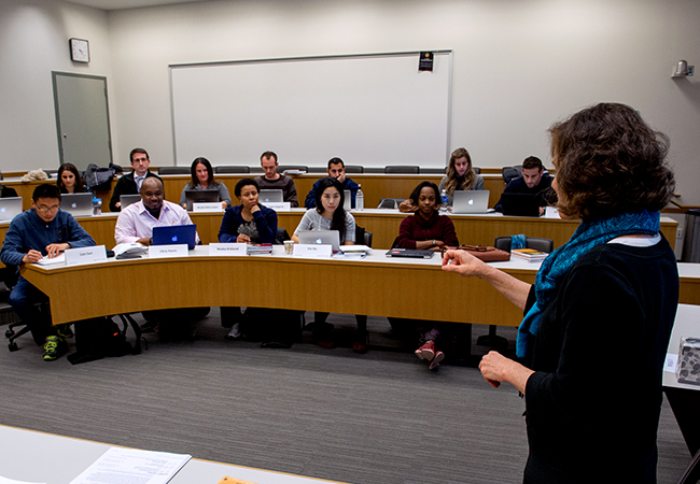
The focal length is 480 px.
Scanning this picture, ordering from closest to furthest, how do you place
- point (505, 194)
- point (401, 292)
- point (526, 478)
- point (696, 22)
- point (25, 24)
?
point (526, 478), point (401, 292), point (505, 194), point (696, 22), point (25, 24)

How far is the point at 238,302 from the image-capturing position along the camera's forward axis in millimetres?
3289

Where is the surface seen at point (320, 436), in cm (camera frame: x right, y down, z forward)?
(-15, 96, 236)

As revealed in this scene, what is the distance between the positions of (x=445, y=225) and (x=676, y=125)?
16.2ft

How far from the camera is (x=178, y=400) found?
2.72 meters

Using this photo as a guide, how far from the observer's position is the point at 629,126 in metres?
0.81

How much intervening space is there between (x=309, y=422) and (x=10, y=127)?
7589 mm

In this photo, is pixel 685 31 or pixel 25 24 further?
pixel 25 24

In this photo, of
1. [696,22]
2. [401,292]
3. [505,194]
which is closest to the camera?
[401,292]

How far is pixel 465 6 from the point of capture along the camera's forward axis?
22.8 ft

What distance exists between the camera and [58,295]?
9.59ft

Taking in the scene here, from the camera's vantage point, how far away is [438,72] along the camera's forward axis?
7188 millimetres

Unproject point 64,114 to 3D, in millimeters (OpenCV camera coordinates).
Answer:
(-4788, -2137, 7988)

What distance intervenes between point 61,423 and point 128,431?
15.9 inches

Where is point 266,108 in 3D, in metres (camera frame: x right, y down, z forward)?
(-1.41, -2.26, 8.03)

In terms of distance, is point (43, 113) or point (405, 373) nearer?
point (405, 373)

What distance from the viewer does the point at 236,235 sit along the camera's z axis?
3.89m

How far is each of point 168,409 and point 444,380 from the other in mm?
1613

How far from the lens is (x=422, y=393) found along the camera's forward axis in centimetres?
279

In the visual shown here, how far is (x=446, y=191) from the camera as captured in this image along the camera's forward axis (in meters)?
5.38

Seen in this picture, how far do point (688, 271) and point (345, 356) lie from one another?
2142 millimetres

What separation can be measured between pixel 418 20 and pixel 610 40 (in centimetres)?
267

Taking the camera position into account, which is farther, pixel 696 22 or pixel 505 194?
pixel 696 22
